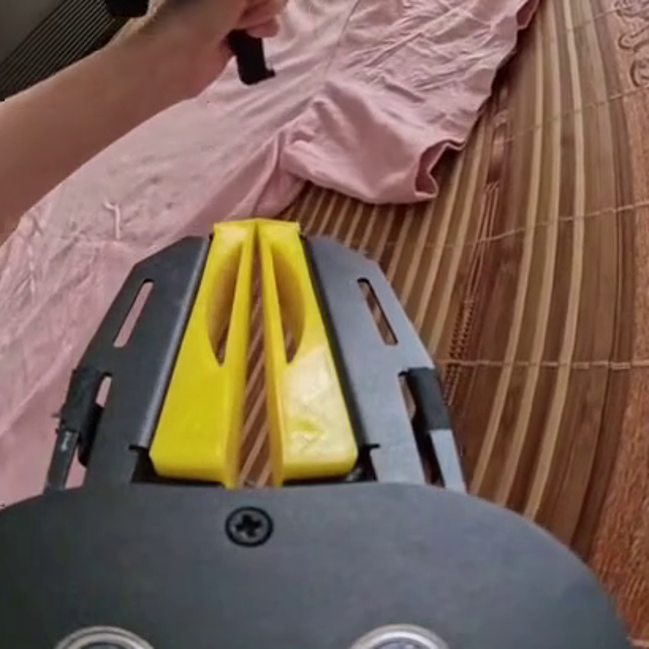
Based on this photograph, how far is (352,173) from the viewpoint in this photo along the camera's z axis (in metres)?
0.279

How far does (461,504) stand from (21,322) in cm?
52.5

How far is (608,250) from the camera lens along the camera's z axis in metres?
0.156

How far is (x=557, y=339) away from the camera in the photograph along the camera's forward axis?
6.37 inches

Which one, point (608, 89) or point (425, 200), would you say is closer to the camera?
point (608, 89)

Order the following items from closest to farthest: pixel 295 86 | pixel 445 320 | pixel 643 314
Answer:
pixel 643 314
pixel 445 320
pixel 295 86

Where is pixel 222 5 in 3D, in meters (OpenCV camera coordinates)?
(-0.049, -0.158, 0.180)

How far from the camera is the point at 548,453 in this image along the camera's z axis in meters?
0.149

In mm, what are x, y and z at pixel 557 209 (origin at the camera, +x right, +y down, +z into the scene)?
(104, -43, 180)

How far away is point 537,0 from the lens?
23.1 cm

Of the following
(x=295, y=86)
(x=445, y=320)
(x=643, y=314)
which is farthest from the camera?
(x=295, y=86)

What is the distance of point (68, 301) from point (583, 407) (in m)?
0.432

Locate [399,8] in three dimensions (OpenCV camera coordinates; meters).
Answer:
(0.077, -0.268, 0.323)

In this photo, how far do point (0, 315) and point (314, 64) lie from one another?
499 mm

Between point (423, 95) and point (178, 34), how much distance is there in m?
0.168

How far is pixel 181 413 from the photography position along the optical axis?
0.070 m

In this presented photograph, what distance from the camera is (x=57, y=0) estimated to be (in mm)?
1239

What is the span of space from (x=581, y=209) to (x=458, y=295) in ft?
0.217

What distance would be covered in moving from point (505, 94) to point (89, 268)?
40.2cm

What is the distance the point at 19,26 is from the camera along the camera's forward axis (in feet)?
3.825

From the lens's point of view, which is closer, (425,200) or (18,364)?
(425,200)

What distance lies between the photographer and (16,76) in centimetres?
121.1

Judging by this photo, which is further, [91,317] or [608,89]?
[91,317]
